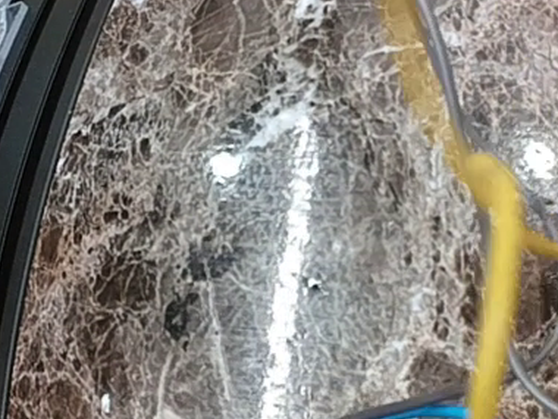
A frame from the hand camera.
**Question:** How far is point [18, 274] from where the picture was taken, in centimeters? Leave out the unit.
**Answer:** 15.4

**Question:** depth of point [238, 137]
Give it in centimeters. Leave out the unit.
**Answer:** 13.8

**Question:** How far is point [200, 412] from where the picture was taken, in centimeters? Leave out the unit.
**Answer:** 11.6

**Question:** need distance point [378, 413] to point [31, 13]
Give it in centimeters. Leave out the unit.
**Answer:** 21.9

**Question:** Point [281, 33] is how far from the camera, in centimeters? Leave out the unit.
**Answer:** 14.6

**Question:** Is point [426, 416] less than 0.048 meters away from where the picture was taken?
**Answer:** No

